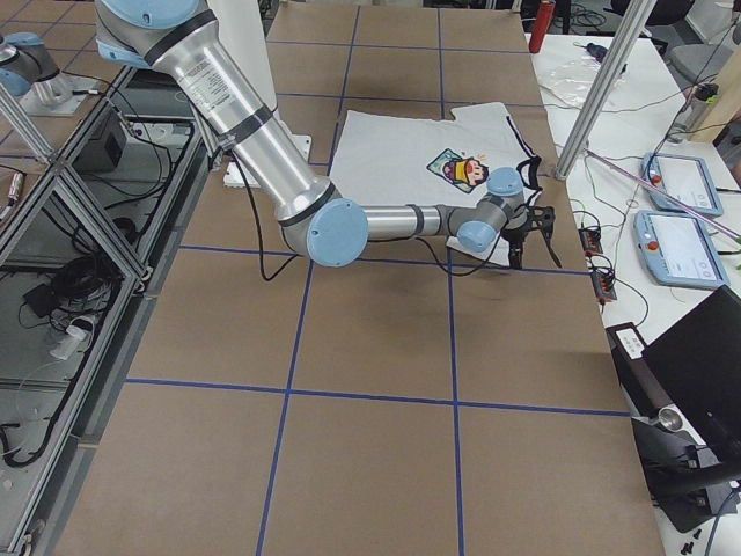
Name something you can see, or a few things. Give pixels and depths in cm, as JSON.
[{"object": "red cylinder", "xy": [544, 17], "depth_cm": 197.9}, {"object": "aluminium frame post", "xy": [635, 17], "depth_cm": 101.3}, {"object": "black laptop", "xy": [695, 364], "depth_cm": 87.8}, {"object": "black monitor stand", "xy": [688, 480], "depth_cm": 88.7}, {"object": "aluminium side frame rack", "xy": [85, 218], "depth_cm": 172.9}]
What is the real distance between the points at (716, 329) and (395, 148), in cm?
106.2
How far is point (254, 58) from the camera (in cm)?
113.6
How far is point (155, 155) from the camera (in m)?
2.626
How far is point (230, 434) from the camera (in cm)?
96.3
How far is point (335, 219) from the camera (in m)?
0.698
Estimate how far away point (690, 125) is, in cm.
169.9
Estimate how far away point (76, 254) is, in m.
2.109
